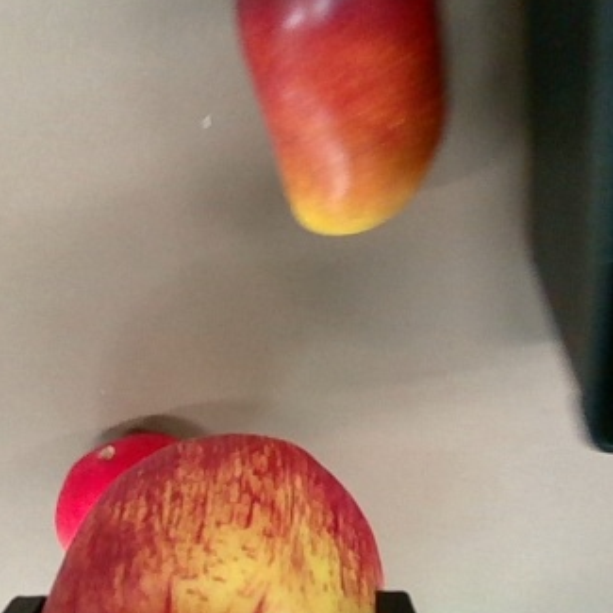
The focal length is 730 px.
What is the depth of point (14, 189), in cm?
29.7
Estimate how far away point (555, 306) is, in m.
0.263
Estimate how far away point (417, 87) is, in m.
0.221
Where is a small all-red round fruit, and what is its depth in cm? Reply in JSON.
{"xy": [104, 463], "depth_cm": 34.0}
